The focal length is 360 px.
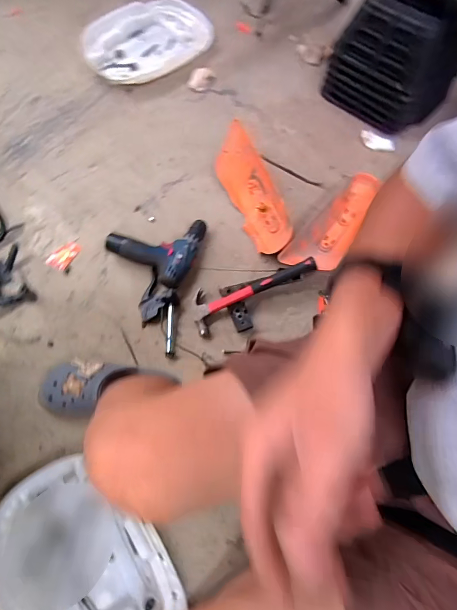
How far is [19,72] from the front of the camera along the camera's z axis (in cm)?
97.5

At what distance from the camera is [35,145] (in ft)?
3.009

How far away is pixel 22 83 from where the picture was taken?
963mm

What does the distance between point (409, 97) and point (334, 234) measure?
35.2 centimetres

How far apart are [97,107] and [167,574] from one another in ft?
3.567

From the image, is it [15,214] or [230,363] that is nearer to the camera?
[230,363]

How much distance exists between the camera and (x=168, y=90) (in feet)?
3.217

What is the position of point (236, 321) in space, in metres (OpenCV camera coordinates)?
(0.013, 0.035, 0.751)

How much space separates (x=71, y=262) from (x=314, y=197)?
1.937 feet

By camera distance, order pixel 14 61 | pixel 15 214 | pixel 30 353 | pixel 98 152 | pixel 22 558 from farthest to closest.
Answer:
1. pixel 14 61
2. pixel 98 152
3. pixel 15 214
4. pixel 30 353
5. pixel 22 558

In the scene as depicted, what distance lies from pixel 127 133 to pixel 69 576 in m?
0.980

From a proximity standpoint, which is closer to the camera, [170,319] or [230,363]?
[230,363]

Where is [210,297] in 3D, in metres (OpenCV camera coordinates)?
(-0.041, -0.014, 0.774)

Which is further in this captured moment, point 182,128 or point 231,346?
point 182,128

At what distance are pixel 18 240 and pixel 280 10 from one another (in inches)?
40.39

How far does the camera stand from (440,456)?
0.274 m

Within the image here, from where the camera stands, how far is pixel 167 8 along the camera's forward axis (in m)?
1.087

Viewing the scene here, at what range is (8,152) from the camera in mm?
906

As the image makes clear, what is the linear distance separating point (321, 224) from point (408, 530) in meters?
0.643

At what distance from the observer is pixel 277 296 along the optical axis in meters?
0.784

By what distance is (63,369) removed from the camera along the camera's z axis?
67.0 cm

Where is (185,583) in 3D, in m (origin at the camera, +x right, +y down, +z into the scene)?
(-0.077, 0.484, 0.587)

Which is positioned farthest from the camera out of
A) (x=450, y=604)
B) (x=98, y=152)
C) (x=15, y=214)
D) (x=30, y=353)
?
(x=98, y=152)
